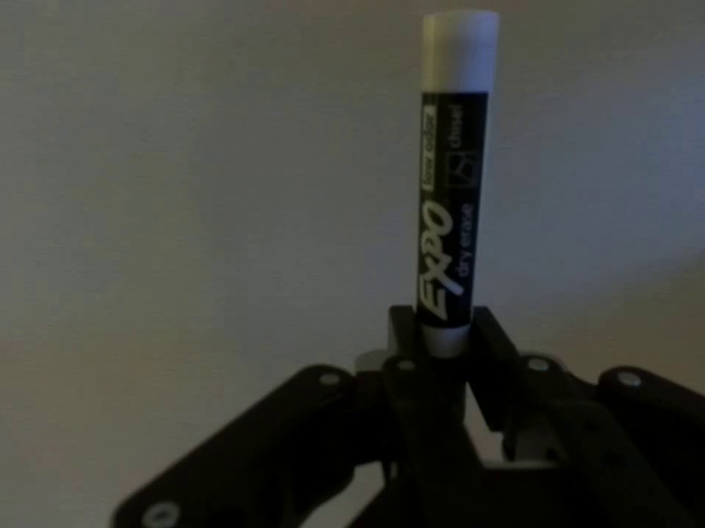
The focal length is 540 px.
- I need the actual distance from pixel column 565, row 240 to the marker at column 454, row 204, not the on-screen one.
A) 5.4cm
B) 7.7cm
C) 10.9cm
- C)
- hey which is further back, pixel column 45, row 379 or the marker at column 454, row 204
A) pixel column 45, row 379
B) the marker at column 454, row 204
- A)
- Compute the depth of pixel column 386, row 266 in camera coordinates.
A) 23.9cm
B) 15.7cm
- A)
- camera distance: pixel column 81, row 372 less than pixel column 81, row 154?
A) Yes
B) No
- B)
- Which sits closer to the camera, pixel column 393, row 316 or pixel column 120, row 337, in this frame?
A) pixel column 120, row 337
B) pixel column 393, row 316
- B)
